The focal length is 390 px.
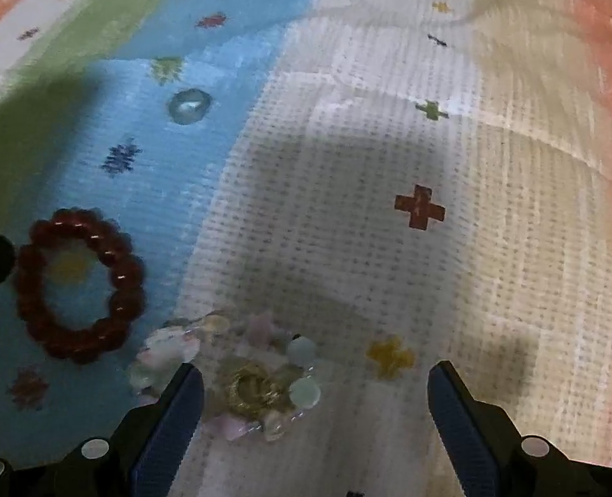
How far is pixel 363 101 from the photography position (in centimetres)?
17.6

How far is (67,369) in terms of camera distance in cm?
13.5

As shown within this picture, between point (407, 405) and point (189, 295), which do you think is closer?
point (407, 405)

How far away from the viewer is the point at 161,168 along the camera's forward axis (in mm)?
168

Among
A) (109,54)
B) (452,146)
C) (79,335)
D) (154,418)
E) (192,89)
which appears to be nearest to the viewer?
(154,418)

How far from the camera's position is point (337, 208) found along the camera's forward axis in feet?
0.507

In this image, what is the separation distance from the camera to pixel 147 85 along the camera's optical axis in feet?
0.628

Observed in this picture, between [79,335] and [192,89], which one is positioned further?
[192,89]

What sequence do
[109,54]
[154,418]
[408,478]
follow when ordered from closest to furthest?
[154,418] → [408,478] → [109,54]

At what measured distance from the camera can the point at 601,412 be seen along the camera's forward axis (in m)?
0.117

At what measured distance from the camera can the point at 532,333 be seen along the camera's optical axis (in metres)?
0.132

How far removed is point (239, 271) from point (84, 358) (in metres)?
0.074

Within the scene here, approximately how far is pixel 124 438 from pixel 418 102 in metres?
0.180

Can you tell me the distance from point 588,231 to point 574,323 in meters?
0.047

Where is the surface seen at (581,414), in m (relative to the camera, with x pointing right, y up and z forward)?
(0.111, -0.065, 0.118)

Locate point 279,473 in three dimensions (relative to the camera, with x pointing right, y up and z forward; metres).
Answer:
(-0.010, -0.075, 0.116)

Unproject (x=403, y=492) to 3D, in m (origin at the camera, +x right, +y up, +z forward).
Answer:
(0.032, -0.082, 0.111)

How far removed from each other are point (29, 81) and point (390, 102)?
0.795ft

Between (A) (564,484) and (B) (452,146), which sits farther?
(B) (452,146)

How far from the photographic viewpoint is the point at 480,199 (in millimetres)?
154

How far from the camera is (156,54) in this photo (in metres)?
0.203

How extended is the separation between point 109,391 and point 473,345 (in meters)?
0.140

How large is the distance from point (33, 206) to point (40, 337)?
2.78 inches
